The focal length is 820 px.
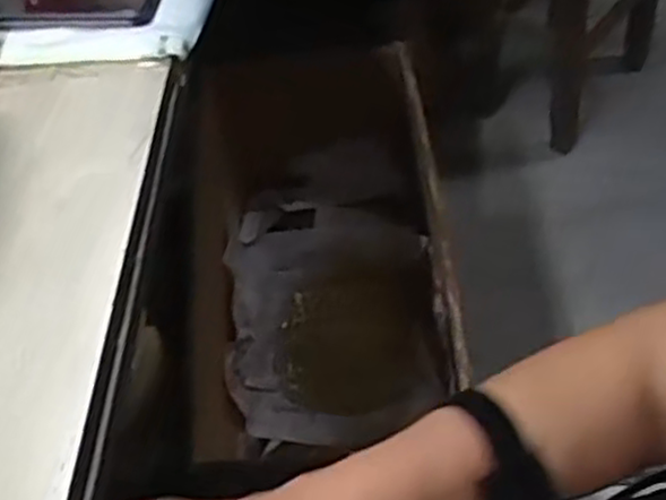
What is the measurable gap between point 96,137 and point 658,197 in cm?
131.4

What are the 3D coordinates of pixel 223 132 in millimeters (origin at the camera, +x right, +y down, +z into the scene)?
(-189, -201, 1409)

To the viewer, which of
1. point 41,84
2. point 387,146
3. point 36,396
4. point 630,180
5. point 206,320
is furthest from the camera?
point 630,180

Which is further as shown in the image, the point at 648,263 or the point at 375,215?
the point at 648,263

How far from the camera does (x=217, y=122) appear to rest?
1.388 meters

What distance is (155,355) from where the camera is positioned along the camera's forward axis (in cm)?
94.7

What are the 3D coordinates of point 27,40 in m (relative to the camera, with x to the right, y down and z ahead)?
(-0.267, -0.183, 0.714)

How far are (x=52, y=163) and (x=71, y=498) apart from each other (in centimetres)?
26.0

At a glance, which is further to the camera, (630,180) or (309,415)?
(630,180)

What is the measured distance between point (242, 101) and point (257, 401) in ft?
1.603

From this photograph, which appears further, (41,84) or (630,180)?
(630,180)

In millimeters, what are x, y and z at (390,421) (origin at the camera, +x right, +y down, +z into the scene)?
(79, 234, 1122)

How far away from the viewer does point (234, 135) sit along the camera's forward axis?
4.639ft

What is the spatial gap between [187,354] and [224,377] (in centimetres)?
8.8

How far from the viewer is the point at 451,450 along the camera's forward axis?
364 mm

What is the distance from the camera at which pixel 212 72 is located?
1.282m

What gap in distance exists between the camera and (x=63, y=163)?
60.7 centimetres

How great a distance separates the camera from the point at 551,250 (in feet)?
4.956

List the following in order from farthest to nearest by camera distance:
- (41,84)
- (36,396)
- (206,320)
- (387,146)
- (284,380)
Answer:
(387,146) → (284,380) → (206,320) → (41,84) → (36,396)

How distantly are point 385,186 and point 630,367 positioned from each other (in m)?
0.987

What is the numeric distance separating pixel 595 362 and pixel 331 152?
966 millimetres

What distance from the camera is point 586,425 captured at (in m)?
0.382

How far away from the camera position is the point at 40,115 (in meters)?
0.640
